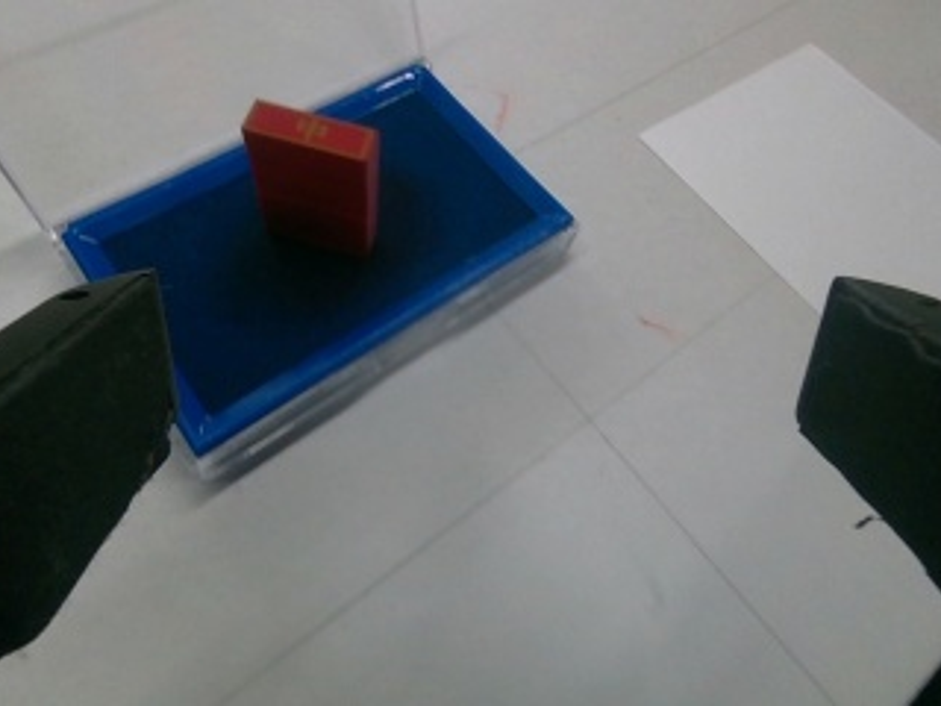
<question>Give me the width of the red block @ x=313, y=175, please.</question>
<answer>0.034 m.</answer>
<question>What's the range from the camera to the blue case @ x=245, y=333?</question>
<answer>0.177 m.</answer>
